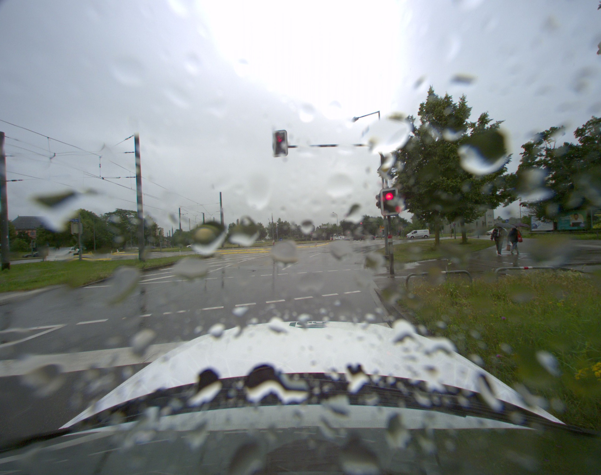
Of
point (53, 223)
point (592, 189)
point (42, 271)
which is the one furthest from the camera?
point (53, 223)

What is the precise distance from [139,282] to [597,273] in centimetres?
1353

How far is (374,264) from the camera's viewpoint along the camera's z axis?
36.0 ft

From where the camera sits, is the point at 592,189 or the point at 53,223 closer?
the point at 592,189

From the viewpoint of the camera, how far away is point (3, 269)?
48.7 feet

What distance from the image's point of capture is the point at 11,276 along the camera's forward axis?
11.6 m

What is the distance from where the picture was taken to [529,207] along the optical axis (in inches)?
1381

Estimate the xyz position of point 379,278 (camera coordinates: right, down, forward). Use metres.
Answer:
(2.65, 1.46, 7.93)

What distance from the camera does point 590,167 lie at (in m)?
30.9

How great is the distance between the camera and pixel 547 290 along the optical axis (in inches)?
166

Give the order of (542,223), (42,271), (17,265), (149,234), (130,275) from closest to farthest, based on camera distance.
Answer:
(130,275) → (42,271) → (17,265) → (542,223) → (149,234)

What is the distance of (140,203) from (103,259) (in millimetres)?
11980

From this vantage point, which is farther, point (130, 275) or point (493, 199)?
point (493, 199)

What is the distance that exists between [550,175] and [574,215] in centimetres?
759

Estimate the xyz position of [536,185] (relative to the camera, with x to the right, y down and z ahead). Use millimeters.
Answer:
(36854, -8001, 35778)

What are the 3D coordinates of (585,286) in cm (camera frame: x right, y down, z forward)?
(530, 93, 425)

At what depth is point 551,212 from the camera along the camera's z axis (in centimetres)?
3443

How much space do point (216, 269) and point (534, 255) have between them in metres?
15.7

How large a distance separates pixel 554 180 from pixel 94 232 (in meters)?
104

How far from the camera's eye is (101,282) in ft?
27.4

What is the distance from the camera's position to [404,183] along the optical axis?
15731mm

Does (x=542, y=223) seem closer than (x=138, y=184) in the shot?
No

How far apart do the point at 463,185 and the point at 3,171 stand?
29082 mm
